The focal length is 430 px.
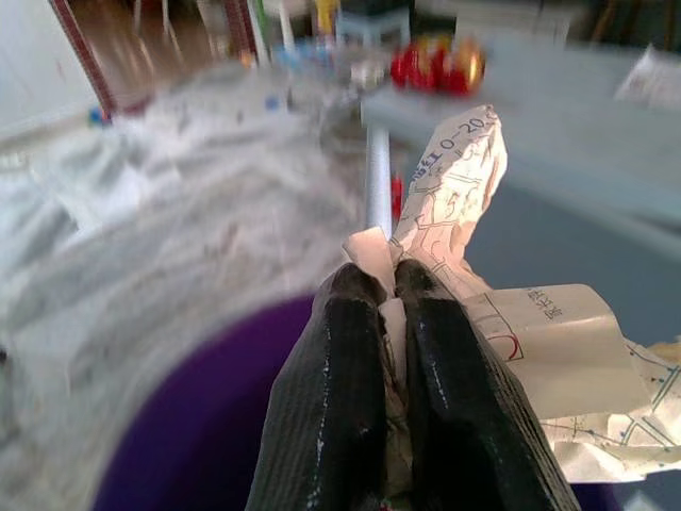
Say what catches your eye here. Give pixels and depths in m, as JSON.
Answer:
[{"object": "crumpled printed paper", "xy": [461, 182], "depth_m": 0.116}]

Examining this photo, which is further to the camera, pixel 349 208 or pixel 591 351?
pixel 349 208

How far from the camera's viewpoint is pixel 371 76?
1427mm

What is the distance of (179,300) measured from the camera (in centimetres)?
114.8

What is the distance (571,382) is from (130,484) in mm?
272

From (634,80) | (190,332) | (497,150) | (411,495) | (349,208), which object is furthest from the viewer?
(349,208)

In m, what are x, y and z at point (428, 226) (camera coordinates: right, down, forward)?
(0.023, -0.006, 0.110)

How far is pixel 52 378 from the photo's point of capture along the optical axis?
1014mm

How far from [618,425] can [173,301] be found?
1.18 meters

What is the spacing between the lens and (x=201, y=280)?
1.19 m

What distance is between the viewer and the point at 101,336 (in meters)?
1.09

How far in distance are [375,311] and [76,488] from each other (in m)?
1.02

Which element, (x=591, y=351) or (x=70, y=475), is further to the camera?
(x=70, y=475)

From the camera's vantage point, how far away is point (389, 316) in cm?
7.3

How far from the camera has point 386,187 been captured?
99.3 centimetres

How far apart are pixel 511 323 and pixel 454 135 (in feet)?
0.21

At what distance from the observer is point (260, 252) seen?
4.094 ft

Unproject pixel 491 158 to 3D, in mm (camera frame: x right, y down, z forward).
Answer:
(44, -26, 124)
